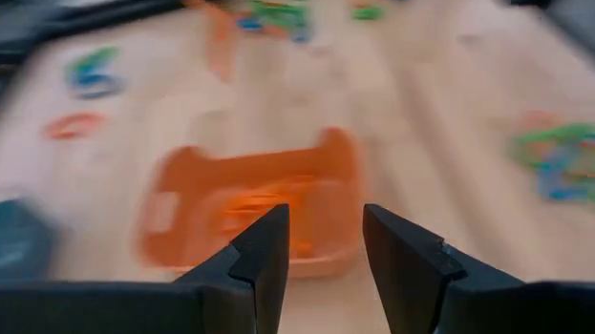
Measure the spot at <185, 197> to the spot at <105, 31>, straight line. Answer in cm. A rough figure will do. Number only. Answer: 45
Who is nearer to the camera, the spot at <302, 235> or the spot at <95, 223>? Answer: spot at <302, 235>
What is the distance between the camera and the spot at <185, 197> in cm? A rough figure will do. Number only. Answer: 26
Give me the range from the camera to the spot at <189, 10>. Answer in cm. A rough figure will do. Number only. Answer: 52
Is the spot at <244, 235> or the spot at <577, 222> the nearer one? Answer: spot at <244, 235>
